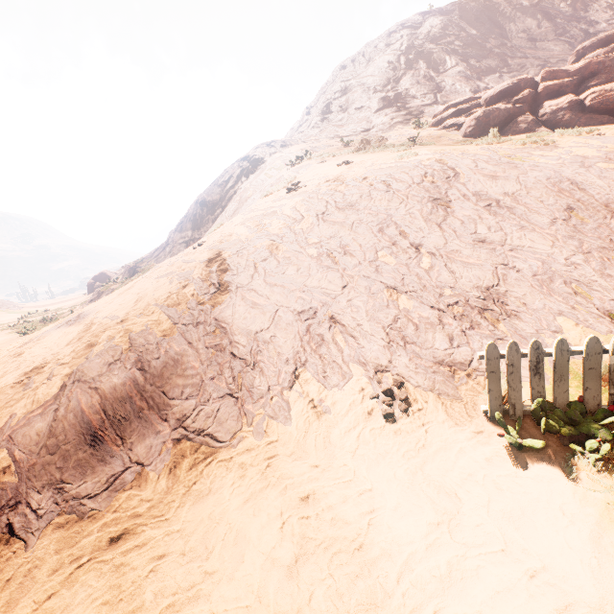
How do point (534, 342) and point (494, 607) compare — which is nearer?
point (494, 607)

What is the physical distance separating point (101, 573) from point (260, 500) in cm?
151

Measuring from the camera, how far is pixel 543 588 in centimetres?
209

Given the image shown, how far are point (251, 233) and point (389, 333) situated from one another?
483 centimetres

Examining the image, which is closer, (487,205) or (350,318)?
(350,318)

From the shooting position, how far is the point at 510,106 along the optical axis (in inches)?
538

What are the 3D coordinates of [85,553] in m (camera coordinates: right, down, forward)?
(-2.19, 2.44, 3.05)

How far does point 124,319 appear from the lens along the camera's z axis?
569 cm

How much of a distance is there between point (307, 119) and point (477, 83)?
1666 cm

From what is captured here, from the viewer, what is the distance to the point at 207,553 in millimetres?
2814

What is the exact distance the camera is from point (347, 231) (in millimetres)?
7406

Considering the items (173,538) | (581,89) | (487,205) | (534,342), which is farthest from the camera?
(581,89)

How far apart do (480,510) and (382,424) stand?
139 centimetres

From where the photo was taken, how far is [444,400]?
4141mm

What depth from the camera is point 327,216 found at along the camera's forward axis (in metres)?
8.05

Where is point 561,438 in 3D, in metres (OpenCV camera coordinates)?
(2.63, 1.36, 3.17)

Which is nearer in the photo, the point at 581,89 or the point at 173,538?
the point at 173,538

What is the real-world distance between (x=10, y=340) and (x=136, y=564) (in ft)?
71.9

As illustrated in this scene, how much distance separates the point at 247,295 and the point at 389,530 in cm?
452

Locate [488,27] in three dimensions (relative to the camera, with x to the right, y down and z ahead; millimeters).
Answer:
(19228, -29577, 32469)

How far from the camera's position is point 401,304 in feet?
18.2

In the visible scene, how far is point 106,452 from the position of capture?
3.97 metres

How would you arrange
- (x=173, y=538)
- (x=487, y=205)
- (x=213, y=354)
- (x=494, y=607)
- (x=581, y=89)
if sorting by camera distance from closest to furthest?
(x=494, y=607) < (x=173, y=538) < (x=213, y=354) < (x=487, y=205) < (x=581, y=89)
